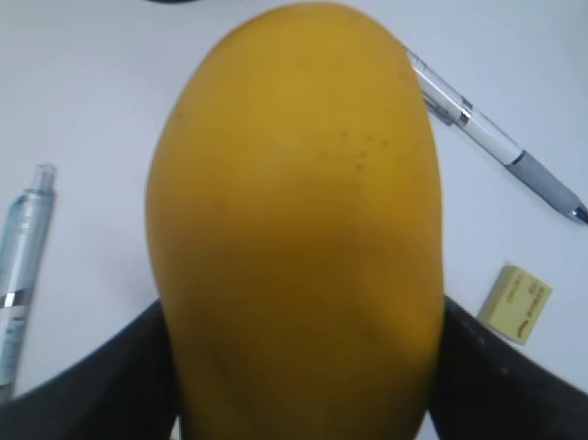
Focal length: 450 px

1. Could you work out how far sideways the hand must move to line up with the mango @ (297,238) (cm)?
Probably 0.2 cm to the left.
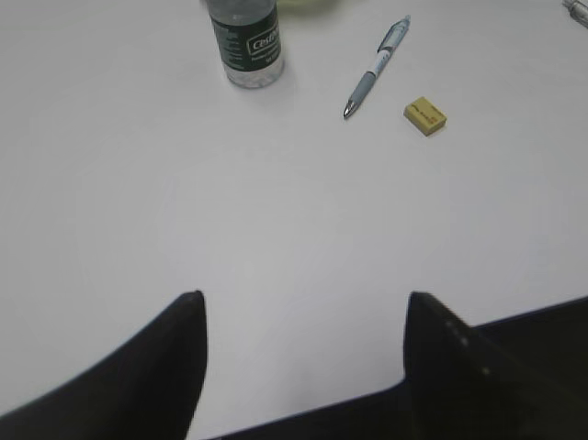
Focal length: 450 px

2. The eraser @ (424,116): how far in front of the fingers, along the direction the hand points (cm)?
30.3 cm from the fingertips.
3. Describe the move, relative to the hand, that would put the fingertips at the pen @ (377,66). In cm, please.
Travel 7.4 cm to the right, 4.3 cm up and 35.3 cm forward.
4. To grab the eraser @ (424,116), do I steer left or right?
Right, no doubt.
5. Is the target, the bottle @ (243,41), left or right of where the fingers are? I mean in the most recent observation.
It's left for the bottle @ (243,41).
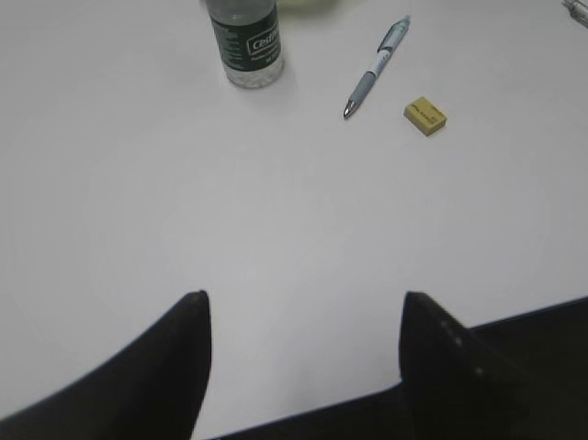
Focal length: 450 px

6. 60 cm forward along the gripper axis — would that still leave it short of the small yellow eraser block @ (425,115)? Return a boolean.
false
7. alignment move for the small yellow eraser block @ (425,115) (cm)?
That's 11.1 cm to the right and 0.4 cm up.
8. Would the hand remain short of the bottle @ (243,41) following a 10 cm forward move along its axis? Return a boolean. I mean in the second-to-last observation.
true
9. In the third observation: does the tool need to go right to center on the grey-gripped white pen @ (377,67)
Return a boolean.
true
